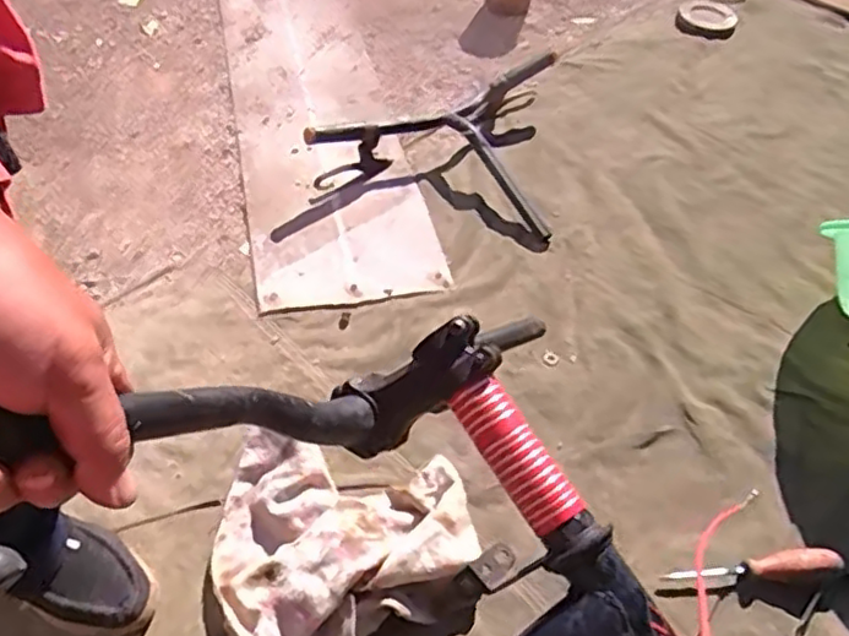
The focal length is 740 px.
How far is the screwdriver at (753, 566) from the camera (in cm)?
85.0
